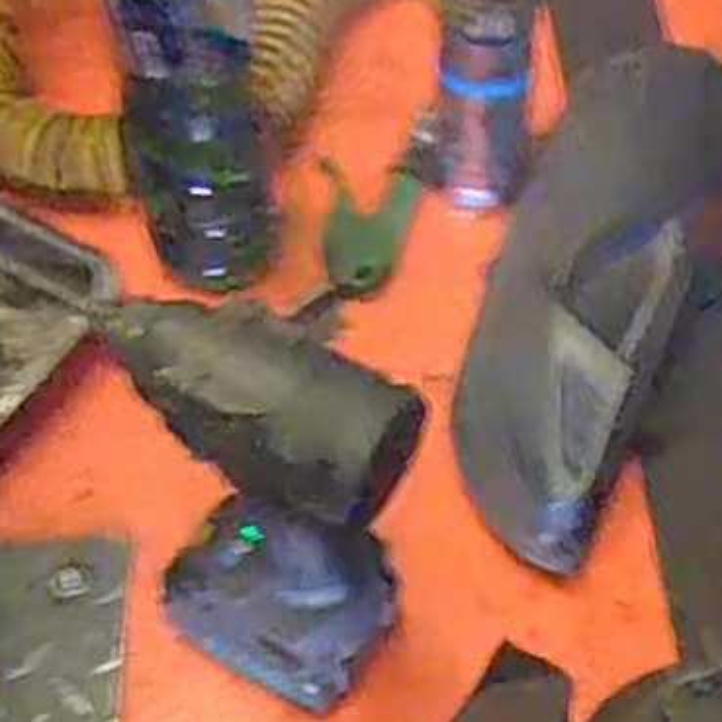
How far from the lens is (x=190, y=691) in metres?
0.62

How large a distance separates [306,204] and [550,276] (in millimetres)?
205

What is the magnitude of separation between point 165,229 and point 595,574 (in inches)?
13.35

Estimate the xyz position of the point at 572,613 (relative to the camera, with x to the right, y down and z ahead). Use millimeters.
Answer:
(115, 138, 629)

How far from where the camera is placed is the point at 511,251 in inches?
29.95

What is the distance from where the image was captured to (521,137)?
81.8cm

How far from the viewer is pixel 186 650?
24.92 inches

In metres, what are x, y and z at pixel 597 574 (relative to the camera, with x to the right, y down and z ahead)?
(0.131, 0.118, 0.637)

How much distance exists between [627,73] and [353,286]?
26.6 centimetres

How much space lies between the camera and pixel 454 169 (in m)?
0.82

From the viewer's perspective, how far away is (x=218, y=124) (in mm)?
776

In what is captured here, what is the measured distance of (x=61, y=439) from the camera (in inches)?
27.30

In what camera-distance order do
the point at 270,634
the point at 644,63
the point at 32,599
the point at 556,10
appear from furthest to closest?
the point at 644,63 > the point at 556,10 > the point at 32,599 > the point at 270,634

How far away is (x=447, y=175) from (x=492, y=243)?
0.06 m

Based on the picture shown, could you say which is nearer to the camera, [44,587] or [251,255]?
[44,587]

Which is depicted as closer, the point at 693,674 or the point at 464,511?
the point at 693,674

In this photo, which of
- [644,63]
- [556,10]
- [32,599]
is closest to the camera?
[32,599]

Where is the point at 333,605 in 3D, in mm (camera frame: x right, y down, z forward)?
(-13, 119, 567)

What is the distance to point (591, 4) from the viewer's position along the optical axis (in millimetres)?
802

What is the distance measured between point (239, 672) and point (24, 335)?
0.26 meters

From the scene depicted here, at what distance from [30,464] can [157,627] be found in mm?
126

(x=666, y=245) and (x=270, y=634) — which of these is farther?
(x=666, y=245)

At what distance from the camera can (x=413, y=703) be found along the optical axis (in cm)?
61.3
